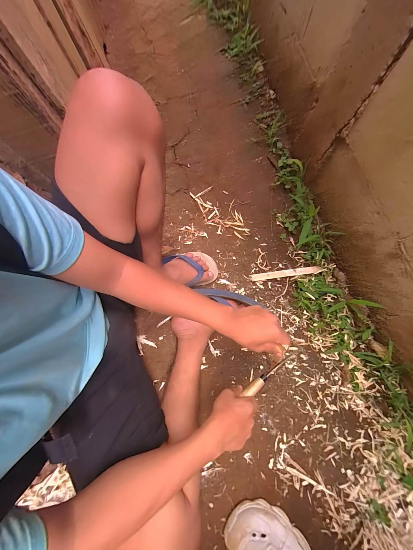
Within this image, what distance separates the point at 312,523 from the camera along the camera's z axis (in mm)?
456

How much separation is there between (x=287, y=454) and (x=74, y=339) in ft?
1.813

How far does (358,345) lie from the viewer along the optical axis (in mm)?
565

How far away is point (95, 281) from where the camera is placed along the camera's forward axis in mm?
305

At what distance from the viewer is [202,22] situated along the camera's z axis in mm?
1032

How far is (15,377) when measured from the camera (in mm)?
233

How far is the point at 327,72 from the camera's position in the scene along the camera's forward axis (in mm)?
533

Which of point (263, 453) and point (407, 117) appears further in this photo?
point (263, 453)

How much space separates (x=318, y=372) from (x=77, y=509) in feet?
1.844

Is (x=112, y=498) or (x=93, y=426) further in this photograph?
(x=93, y=426)

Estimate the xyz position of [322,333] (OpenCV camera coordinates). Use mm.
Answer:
(344, 172, 593)

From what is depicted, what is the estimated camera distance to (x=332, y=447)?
495mm

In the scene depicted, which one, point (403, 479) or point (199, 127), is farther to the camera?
point (199, 127)

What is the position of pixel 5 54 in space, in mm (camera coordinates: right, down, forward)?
(-241, -264, 240)

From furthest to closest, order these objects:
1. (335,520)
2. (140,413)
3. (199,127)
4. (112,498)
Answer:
1. (199,127)
2. (335,520)
3. (140,413)
4. (112,498)

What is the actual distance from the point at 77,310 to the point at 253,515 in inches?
21.39

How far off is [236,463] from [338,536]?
275 mm

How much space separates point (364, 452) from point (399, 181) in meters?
0.632

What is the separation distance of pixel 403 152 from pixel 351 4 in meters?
0.436

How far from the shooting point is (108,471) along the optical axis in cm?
30.4

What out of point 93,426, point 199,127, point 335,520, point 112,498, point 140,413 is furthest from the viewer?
point 199,127

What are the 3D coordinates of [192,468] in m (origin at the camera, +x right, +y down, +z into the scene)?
(-0.022, 0.299, 0.309)

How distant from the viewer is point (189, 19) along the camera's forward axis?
1.069 m
